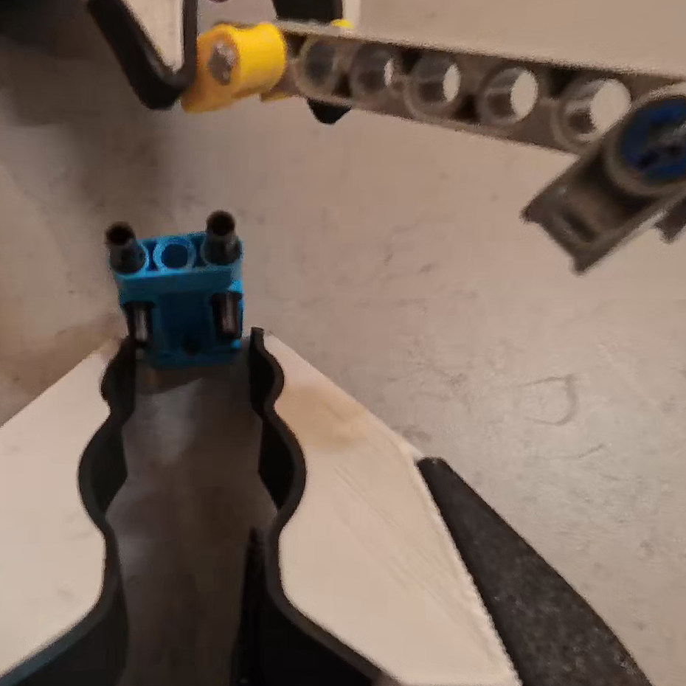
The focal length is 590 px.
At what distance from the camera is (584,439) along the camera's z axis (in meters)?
0.162

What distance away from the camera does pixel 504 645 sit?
0.070 metres

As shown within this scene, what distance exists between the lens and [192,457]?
0.141m

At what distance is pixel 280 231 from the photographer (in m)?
0.168

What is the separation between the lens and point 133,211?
0.530ft

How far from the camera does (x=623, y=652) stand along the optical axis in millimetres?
72

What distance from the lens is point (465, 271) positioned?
6.80 inches

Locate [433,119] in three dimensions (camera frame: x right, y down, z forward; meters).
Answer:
(0.008, -0.023, 0.069)

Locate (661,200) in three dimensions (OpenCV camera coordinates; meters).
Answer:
(0.022, -0.010, 0.053)

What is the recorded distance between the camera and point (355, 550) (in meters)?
0.079

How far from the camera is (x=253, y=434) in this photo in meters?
0.146
